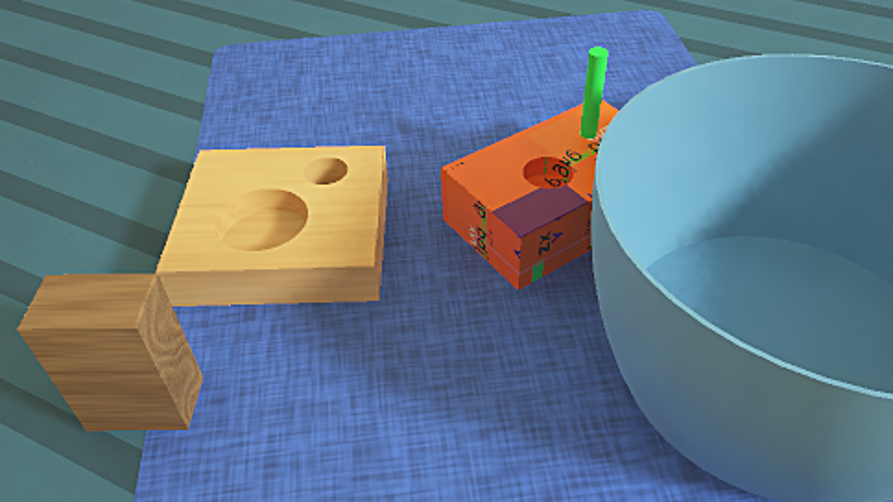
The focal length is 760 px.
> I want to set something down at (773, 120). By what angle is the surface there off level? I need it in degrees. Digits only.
83
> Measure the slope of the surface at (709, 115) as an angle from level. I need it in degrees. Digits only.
84
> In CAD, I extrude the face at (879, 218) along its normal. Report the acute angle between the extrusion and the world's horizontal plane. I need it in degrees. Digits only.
17
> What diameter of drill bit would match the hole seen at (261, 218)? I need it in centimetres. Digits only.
4.2
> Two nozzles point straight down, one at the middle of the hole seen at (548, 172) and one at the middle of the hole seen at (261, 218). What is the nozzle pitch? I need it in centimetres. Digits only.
12.9
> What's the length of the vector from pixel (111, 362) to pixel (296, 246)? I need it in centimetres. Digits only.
9.3
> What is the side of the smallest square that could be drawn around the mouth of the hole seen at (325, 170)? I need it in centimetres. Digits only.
2.1
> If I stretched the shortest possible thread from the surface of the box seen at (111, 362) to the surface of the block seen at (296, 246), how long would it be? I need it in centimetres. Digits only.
3.9
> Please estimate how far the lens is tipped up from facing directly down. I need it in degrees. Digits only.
46
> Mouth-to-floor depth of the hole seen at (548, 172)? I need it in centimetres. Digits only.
1.0
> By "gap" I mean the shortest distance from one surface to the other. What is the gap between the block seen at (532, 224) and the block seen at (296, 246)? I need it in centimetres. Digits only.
2.8
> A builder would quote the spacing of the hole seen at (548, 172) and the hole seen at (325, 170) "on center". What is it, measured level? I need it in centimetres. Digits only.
10.5
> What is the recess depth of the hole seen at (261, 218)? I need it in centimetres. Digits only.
1.3
